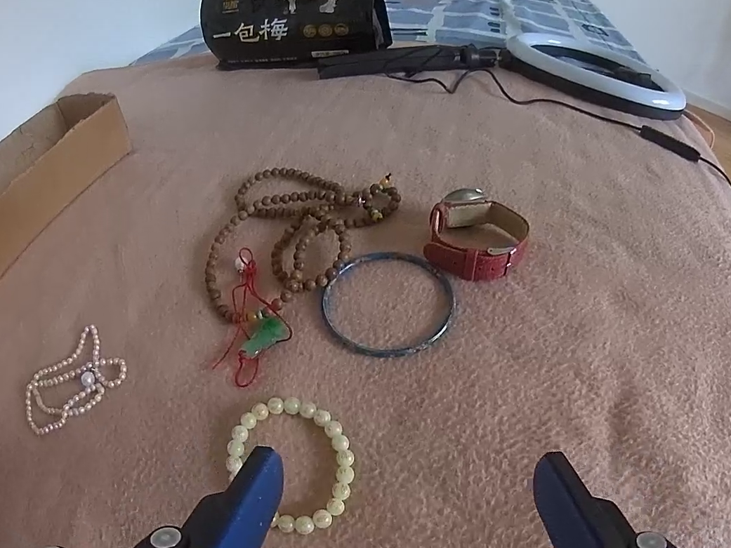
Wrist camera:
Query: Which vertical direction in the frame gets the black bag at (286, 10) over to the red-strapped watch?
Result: down
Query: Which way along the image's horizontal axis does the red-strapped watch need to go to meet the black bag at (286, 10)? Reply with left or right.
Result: left
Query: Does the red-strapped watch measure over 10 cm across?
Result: no
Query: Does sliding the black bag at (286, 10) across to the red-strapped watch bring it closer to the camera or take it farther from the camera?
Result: closer
